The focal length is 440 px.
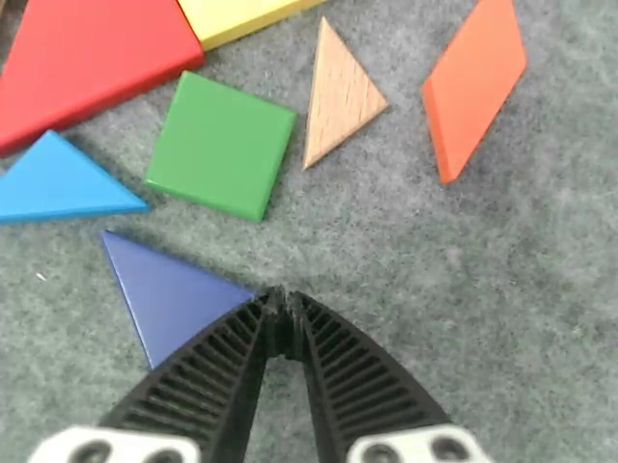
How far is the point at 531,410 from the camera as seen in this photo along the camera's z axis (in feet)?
0.47

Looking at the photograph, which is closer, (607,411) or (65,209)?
(65,209)

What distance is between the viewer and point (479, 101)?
5.65 inches

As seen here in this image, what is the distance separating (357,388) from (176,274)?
0.06 meters

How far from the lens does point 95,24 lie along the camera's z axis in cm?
12.5

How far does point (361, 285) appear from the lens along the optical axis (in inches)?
5.53

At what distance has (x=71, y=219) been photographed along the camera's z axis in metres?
0.13

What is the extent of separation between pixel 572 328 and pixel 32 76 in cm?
18.4

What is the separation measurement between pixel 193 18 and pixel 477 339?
0.13m

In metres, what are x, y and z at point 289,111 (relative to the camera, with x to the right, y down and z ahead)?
(-0.004, -0.034, 0.132)

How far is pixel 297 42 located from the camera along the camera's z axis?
5.71 inches

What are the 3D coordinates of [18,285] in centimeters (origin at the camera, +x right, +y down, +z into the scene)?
(-8.1, 1.7, 12.5)

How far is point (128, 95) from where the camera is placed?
131 millimetres

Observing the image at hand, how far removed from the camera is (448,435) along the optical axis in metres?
0.07

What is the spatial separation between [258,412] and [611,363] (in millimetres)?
122

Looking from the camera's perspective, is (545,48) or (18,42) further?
(545,48)

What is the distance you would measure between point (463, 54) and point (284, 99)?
0.199 feet

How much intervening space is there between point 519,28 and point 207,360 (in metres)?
0.15

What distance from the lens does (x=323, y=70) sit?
0.446 feet

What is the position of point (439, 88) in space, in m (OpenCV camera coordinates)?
(0.044, -0.044, 0.142)

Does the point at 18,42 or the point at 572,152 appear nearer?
the point at 18,42
